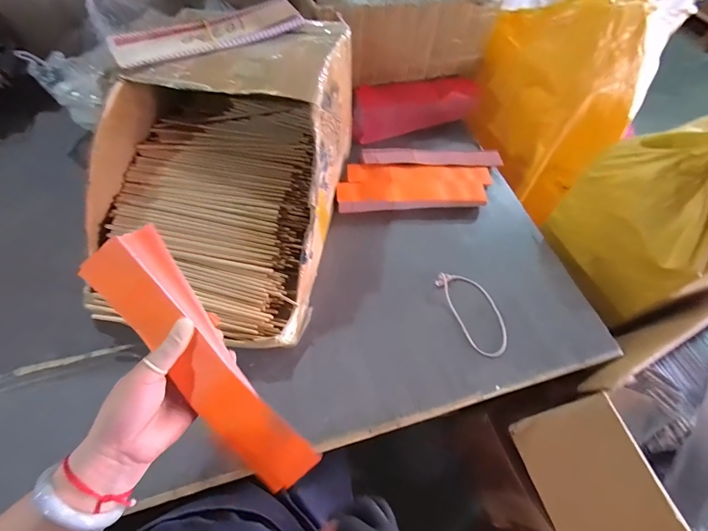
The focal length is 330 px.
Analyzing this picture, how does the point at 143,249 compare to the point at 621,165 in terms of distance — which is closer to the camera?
the point at 143,249

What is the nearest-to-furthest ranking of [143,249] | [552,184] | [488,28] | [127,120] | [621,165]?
[143,249]
[127,120]
[621,165]
[488,28]
[552,184]

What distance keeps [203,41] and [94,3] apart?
265 mm

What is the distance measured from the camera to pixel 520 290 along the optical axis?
1.869 feet

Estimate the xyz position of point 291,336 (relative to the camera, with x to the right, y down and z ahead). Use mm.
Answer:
(-90, 102, 476)

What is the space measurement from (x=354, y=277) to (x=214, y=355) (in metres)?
0.280

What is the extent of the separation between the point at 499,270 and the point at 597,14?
55.2 cm

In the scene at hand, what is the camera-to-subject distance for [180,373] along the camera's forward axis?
0.980ft

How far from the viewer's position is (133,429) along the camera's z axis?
268mm

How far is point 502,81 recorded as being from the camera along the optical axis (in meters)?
0.789

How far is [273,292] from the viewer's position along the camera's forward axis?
1.521 ft

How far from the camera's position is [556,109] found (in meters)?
0.752

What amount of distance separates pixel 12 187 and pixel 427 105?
94.6 centimetres

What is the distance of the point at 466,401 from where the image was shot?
18.36 inches

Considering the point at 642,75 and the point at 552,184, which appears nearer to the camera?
the point at 642,75

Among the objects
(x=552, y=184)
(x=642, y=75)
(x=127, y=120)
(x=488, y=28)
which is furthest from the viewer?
(x=552, y=184)

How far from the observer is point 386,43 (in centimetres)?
65.8

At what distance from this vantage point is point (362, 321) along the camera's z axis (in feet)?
1.690

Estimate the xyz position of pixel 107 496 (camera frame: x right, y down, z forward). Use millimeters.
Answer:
(-196, 184, 262)

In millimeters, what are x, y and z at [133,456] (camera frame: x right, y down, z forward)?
(-181, 157, 271)

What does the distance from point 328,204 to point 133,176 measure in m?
0.302

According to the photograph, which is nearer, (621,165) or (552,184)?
(621,165)

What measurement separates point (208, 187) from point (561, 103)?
0.771 meters
